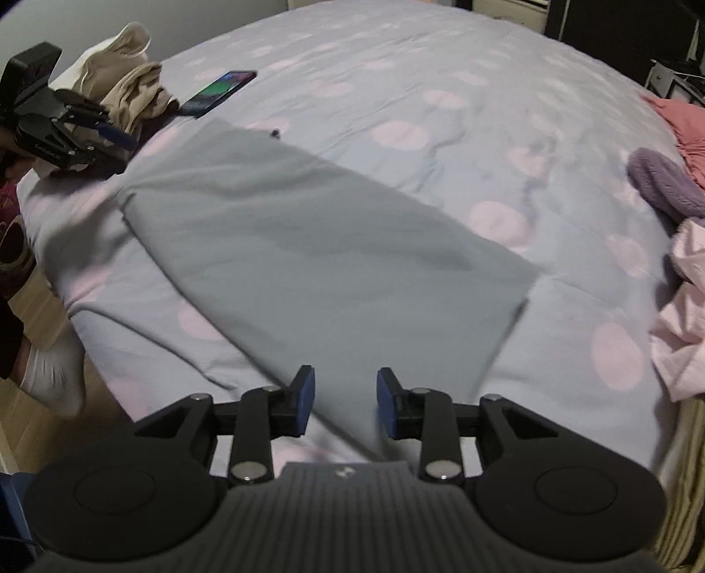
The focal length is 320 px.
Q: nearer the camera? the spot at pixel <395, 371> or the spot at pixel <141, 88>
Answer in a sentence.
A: I'd say the spot at pixel <395, 371>.
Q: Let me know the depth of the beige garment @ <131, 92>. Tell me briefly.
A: Roughly 0.368 metres from the viewpoint.
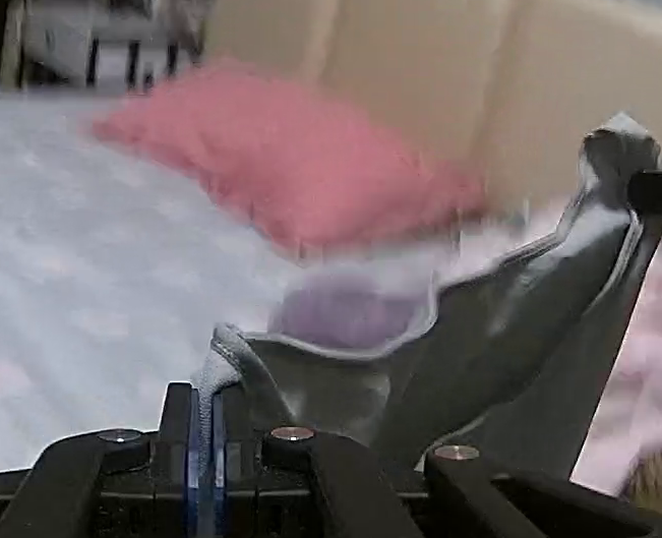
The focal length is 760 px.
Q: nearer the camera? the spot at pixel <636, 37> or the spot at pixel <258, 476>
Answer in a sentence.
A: I'd say the spot at pixel <258, 476>.
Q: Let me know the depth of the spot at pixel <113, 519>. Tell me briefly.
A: Roughly 0.096 metres from the viewpoint.
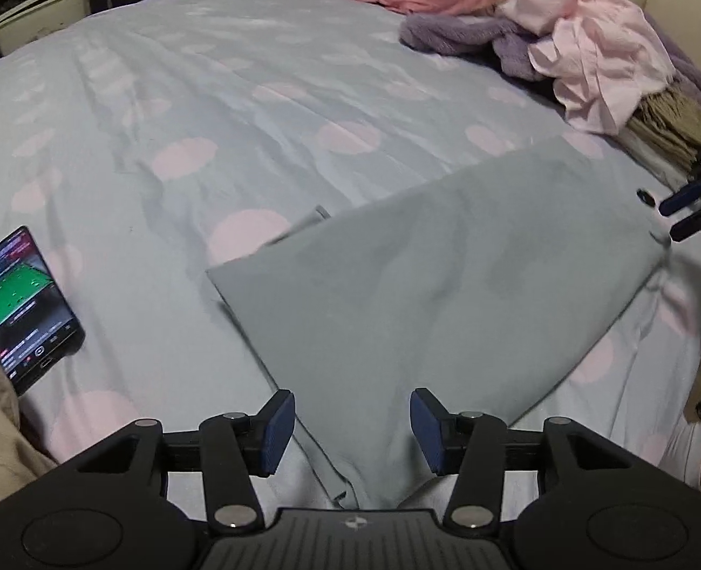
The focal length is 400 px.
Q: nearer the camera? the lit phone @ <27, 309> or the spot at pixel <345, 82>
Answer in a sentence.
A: I'd say the lit phone @ <27, 309>.
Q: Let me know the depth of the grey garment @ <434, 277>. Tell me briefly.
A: Roughly 0.283 metres from the viewpoint.
